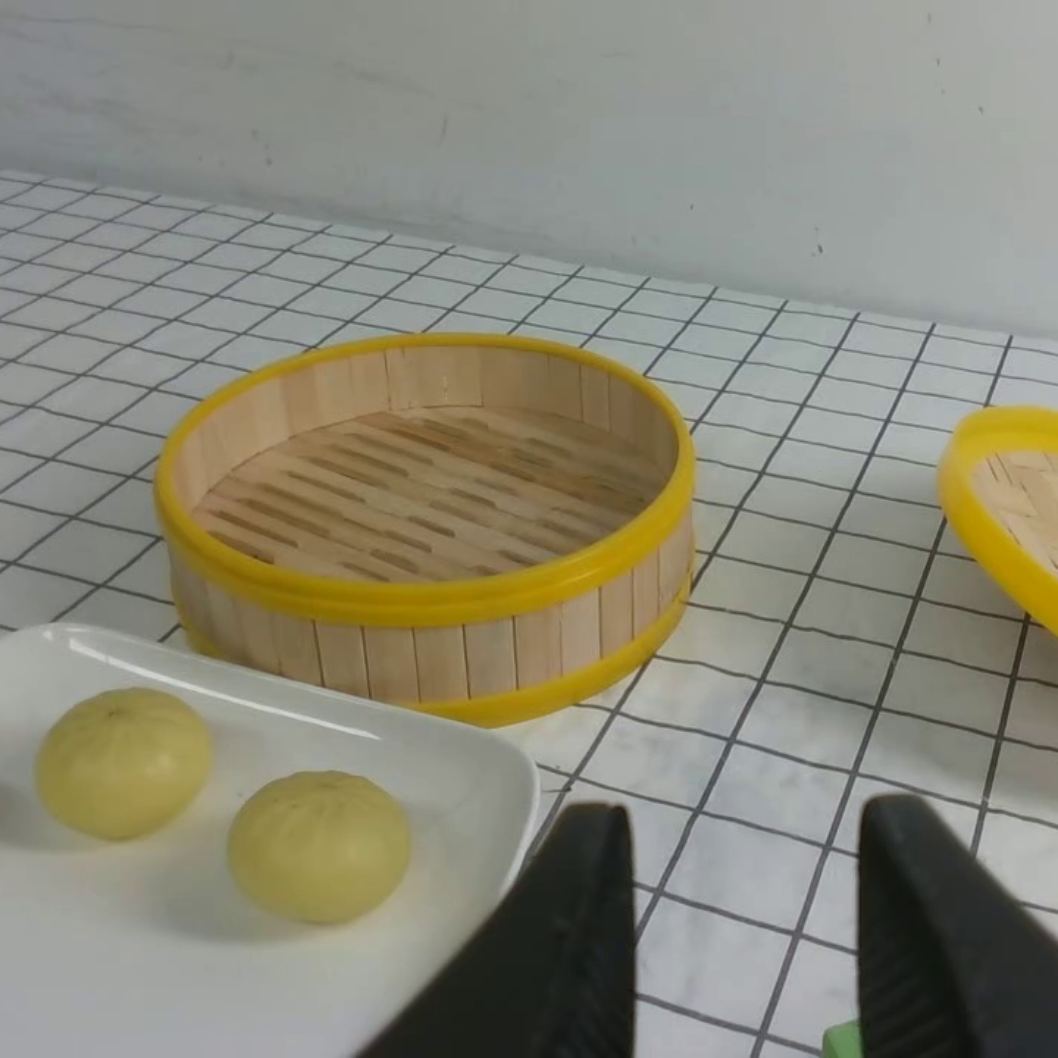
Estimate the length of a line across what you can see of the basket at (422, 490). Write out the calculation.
Physical size ≈ 20.4 cm
Edges: (162, 529), (691, 529)
Size in the image = 691 - 162 = 529 px
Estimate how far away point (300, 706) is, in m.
0.490
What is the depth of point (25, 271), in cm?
88.7
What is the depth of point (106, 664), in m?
0.514
